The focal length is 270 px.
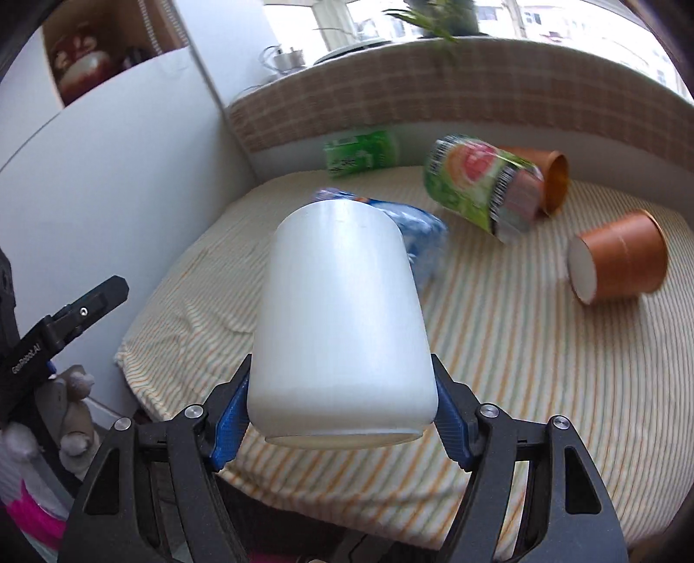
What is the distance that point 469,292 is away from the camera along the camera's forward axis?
0.19m

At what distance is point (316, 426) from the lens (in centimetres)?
7.1

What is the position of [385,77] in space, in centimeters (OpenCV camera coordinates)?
(6.5, -31.0, 29.9)

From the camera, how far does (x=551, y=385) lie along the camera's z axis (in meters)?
0.12

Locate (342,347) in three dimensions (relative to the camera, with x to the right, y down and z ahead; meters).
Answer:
(0.000, 0.018, 0.079)

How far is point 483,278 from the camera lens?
0.638 feet

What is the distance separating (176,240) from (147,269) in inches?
3.21

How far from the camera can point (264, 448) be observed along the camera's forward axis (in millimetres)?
156

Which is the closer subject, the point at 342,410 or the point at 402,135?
the point at 342,410

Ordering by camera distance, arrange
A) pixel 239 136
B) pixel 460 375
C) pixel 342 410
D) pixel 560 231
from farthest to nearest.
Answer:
pixel 239 136, pixel 560 231, pixel 460 375, pixel 342 410

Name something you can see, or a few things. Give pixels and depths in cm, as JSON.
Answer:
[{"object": "white cup", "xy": [343, 320], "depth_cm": 8.5}]

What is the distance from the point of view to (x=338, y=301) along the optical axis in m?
0.09

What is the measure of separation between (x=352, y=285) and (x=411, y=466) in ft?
0.37

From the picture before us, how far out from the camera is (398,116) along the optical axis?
1.126 ft

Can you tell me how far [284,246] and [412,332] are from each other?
65mm

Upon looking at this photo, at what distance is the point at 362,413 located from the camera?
71 mm

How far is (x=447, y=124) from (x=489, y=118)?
0.07 metres

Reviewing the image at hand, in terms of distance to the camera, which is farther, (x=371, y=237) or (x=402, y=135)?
(x=402, y=135)
